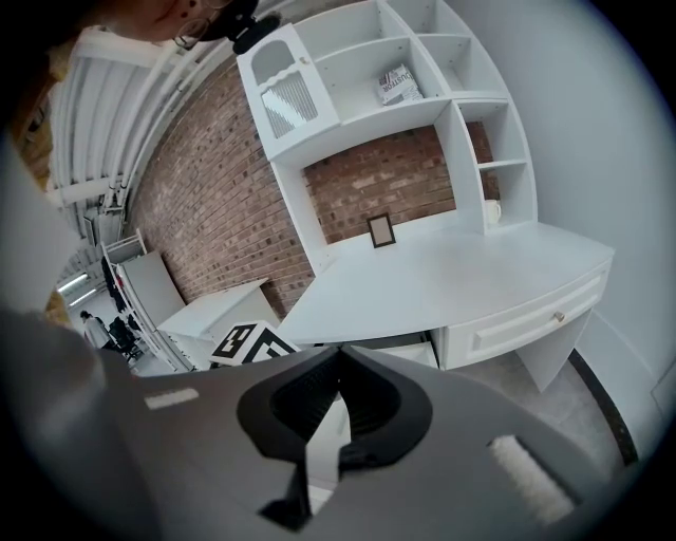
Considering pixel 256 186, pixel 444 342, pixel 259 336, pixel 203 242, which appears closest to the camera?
pixel 259 336

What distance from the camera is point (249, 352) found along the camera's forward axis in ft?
0.44

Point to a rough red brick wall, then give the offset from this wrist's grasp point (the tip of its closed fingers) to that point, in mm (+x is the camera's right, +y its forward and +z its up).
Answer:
(223, 201), offset (-830, 841, 530)

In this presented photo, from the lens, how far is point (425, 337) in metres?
0.41

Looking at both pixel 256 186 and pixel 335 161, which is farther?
pixel 256 186

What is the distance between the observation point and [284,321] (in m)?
0.42

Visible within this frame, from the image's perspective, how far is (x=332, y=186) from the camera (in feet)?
2.61

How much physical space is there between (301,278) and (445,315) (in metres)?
0.93

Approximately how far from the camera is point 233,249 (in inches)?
42.90

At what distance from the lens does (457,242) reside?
49.6 centimetres

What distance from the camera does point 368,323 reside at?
0.31 meters

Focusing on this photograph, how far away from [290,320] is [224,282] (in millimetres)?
1236

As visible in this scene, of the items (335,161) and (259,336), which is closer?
(259,336)

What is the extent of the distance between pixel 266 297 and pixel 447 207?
4.469ft

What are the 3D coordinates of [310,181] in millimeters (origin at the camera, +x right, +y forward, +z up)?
(-164, 801, 472)

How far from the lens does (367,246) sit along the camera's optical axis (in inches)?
31.27

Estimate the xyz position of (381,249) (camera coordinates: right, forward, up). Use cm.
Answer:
(19.1, 71.3, 8.1)

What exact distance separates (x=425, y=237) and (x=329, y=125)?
0.59 m
